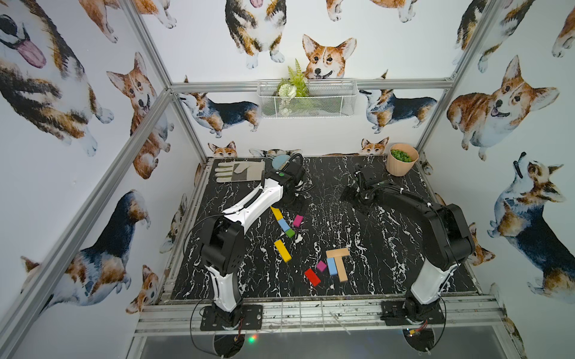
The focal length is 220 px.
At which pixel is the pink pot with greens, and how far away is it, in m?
(401, 158), 1.074 m
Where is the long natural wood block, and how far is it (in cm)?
(336, 253), 90.7 cm
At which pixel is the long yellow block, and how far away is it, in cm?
(284, 253), 89.2 cm
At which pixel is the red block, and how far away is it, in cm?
(313, 278), 83.4 cm
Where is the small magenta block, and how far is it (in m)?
(321, 266), 0.861 m
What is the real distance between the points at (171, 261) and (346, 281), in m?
0.720
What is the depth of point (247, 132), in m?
1.148
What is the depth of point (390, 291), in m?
0.811
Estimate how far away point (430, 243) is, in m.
0.511
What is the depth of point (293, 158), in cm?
75.9
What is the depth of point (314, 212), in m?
1.019
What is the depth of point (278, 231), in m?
0.961
